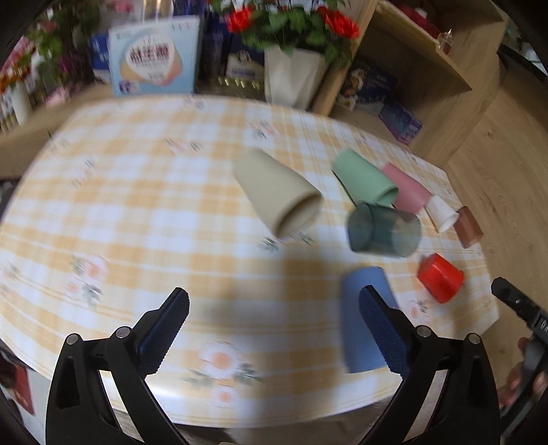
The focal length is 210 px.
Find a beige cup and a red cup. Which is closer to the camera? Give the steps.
Beige cup: pixel (284, 200), depth ≈ 20.8 cm
Red cup: pixel (440, 277), depth ≈ 23.7 cm
Depths: 20.8 < 23.7
Answer: beige cup
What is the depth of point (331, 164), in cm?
37.4
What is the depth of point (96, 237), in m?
0.19
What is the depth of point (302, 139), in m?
0.40
